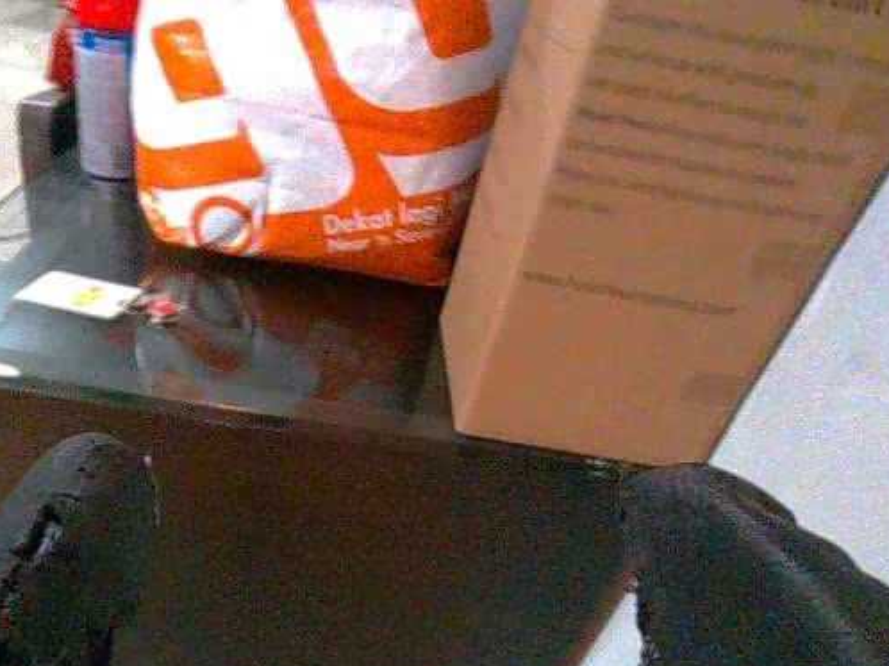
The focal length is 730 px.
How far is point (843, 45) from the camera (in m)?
0.318
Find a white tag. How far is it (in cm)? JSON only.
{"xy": [61, 290], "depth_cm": 55.2}
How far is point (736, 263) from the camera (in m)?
0.377
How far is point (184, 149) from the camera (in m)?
0.558
